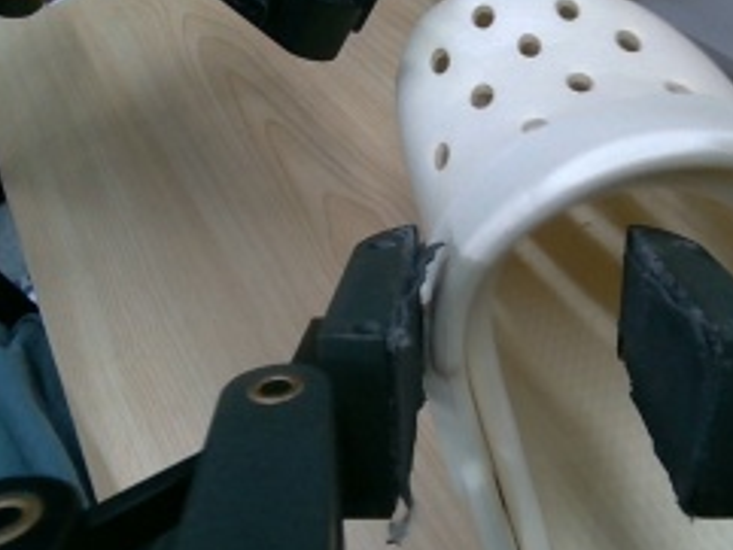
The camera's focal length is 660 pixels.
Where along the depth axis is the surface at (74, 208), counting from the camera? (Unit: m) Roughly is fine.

0.34

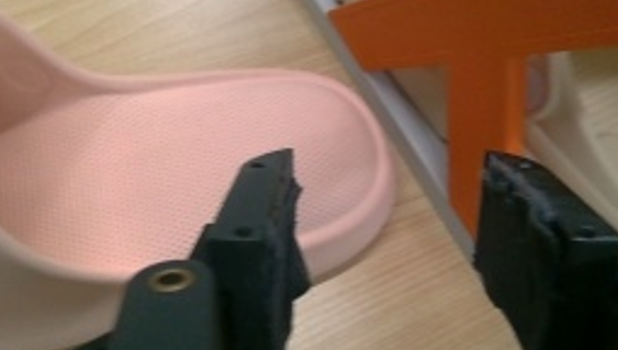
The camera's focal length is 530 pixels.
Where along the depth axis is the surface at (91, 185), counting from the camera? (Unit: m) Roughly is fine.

0.19

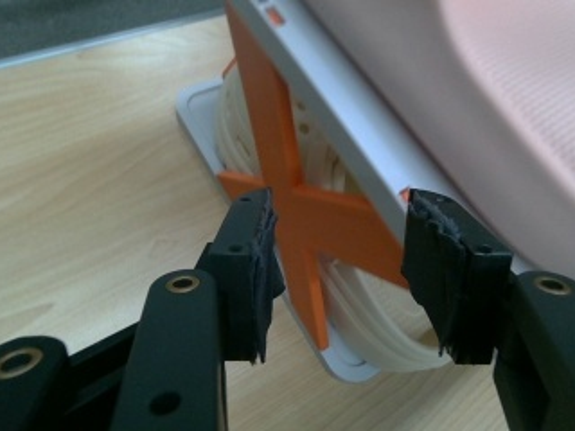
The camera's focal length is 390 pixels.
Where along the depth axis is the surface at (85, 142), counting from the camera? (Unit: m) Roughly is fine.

0.30

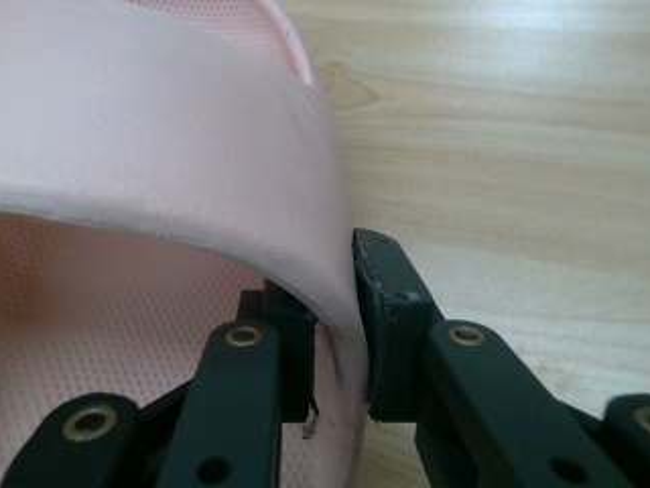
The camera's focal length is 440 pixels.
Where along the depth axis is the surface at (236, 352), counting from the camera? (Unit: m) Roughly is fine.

0.07

